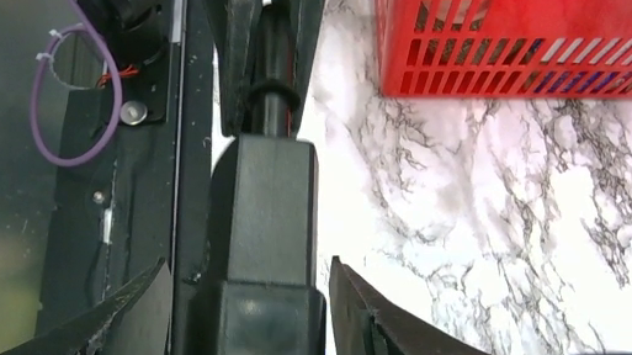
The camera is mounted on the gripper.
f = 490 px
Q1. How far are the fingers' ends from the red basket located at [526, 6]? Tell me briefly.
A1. Around 34.9 centimeters to the red basket.

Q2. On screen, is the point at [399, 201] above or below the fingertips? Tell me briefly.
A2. The point at [399, 201] appears above the fingertips in the camera image.

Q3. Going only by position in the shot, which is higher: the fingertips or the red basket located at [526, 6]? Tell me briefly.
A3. In the shot, the red basket located at [526, 6] appears higher than the fingertips.

